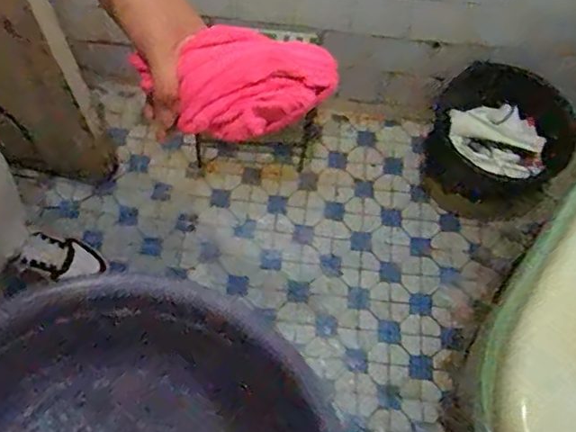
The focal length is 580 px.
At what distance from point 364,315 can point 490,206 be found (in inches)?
12.96

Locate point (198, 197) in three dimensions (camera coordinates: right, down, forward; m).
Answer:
(-0.189, -0.039, 1.227)

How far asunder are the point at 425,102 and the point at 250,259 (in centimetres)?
48.3

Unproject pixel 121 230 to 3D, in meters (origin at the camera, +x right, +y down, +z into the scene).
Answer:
(-0.342, 0.030, 1.191)

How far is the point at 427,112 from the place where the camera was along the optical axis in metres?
1.20

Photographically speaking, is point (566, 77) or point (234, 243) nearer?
point (566, 77)

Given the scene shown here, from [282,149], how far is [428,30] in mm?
388

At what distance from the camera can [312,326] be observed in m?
1.13

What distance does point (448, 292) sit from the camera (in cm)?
114.6

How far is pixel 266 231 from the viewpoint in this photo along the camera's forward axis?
119.6 centimetres

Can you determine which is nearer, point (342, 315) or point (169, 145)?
point (342, 315)

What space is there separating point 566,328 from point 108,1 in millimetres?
931

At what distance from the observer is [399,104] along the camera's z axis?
4.075 ft

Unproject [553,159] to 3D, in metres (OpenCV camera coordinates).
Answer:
(0.480, -0.103, 1.068)

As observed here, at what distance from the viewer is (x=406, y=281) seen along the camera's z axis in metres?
1.16

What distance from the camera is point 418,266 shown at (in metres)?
1.17

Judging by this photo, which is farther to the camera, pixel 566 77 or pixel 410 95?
pixel 410 95

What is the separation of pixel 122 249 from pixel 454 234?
667 millimetres

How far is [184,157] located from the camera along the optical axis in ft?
4.09

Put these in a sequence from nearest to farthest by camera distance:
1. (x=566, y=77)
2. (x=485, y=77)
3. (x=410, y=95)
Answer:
(x=566, y=77) → (x=485, y=77) → (x=410, y=95)

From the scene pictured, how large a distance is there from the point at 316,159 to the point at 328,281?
0.27m

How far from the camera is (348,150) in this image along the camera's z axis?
1269mm

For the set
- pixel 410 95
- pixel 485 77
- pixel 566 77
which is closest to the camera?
pixel 566 77
